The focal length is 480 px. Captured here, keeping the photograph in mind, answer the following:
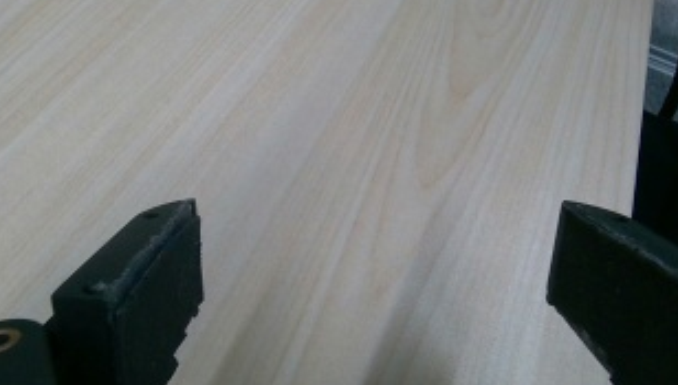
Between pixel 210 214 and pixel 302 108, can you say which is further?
pixel 302 108

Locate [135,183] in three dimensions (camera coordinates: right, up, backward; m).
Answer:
(-0.061, 0.003, -0.143)

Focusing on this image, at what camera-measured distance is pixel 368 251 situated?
143mm

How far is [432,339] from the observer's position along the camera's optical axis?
132 millimetres

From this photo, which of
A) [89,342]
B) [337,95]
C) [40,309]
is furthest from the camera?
[337,95]

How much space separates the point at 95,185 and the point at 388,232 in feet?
0.291

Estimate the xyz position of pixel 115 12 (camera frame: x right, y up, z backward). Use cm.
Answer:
(-8.3, 6.7, -17.7)

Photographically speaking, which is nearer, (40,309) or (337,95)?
(40,309)

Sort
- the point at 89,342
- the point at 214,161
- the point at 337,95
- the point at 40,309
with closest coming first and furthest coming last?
the point at 89,342, the point at 40,309, the point at 214,161, the point at 337,95

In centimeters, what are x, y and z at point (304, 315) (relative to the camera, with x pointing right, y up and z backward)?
(-0.9, -3.4, -13.1)

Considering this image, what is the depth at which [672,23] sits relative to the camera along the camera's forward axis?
3.843ft

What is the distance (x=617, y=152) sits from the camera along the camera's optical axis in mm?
176

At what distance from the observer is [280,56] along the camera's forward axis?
0.177m

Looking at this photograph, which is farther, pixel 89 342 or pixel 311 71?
pixel 311 71

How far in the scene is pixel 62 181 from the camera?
140 mm

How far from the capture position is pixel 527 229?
0.154 meters

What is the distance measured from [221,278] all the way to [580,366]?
10.4cm

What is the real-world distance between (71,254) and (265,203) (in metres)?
0.055

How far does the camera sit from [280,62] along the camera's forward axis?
0.576ft

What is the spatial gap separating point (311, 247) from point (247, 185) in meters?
0.028

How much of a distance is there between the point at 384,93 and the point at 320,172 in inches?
1.67

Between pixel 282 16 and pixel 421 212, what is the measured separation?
96mm

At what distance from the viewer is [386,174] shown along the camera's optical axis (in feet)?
0.516
